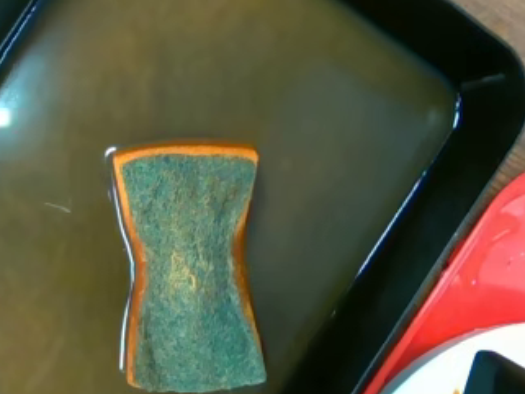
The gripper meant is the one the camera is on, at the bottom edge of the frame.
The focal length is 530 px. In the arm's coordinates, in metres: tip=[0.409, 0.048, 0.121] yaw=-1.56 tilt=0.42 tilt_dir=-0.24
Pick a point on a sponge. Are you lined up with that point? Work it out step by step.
Sponge: pixel (188, 267)
Where the gripper would land: (169, 272)
Gap right in the picture ~ 0.007 m
Gap up in the picture ~ 0.002 m
Picture right, in the arm's axes = (cos(yaw), sin(yaw)) = (cos(-1.56), sin(-1.56)) = (0.011, -1.000)
Picture up, in the arm's axes = (-sin(yaw), cos(yaw)) = (1.000, 0.011)
Move = gap right * picture right + gap up * picture up = 0.007 * (0.011, -1.000) + 0.002 * (1.000, 0.011) = (0.002, -0.007) m
New position = tip + move = (0.409, 0.048) + (0.002, -0.007) = (0.411, 0.041) m
Distance to move = sqrt(0.002**2 + (-0.007)**2) = 0.007 m
Lined up (within 0.02 m)? 0.007 < 0.02, so yes
